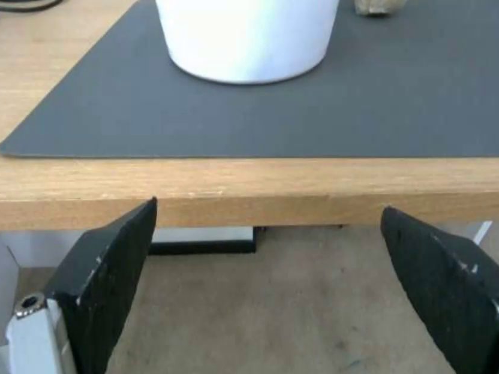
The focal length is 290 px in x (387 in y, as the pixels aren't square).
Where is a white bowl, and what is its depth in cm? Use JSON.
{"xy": [225, 41], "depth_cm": 26.3}
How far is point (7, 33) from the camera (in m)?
0.416
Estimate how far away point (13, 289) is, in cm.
118.2
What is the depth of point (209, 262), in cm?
121.1
